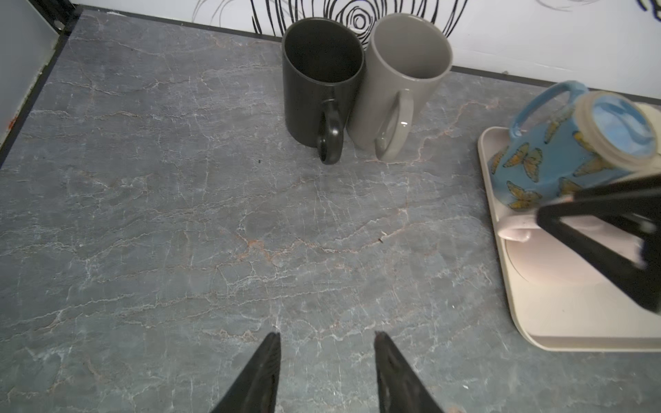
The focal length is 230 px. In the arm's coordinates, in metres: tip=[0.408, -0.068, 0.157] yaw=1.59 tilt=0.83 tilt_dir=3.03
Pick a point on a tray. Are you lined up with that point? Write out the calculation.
Tray: at (558, 329)
Spot straight below the gripper: (305, 319)
Offset right in the picture ≈ 0.293 m
Offset up in the picture ≈ -0.015 m
Picture right, in the arm's axes = (cos(yaw), sin(yaw)) = (cos(1.59), sin(1.59)) = (-0.019, 1.000)
Picture up, in the arm's axes = (-sin(yaw), cos(yaw)) = (-1.000, -0.019)
Move = offset right · picture right + offset up · picture up = 0.293 · (-0.019, 1.000) + (-0.015) · (-1.000, -0.019) = (0.009, 0.293) m
Target = tip + move = (0.408, -0.068) + (0.009, 0.293) = (0.417, 0.225) m
Length of the move = √(0.009² + 0.293²) = 0.293 m
Lined up (within 0.02 m)? 0.293 ≥ 0.02, so no
